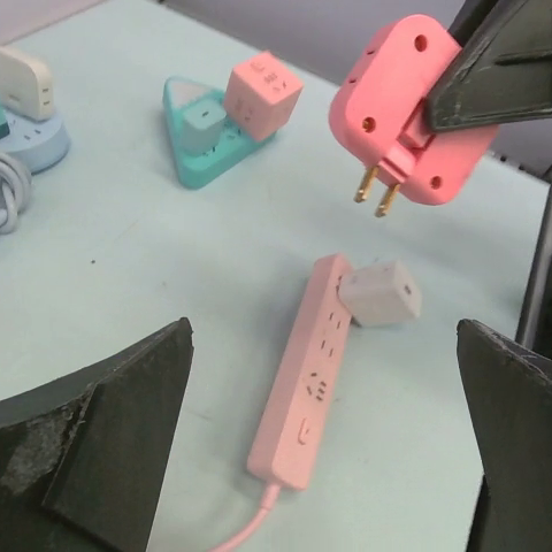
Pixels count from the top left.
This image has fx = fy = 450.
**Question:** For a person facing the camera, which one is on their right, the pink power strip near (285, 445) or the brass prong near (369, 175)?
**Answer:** the pink power strip

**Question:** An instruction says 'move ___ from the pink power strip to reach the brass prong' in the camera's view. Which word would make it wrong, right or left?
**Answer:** left

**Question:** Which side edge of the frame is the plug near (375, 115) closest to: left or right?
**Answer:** right

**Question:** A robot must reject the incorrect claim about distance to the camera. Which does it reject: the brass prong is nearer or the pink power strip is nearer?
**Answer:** the pink power strip is nearer

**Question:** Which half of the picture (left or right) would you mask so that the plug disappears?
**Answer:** right

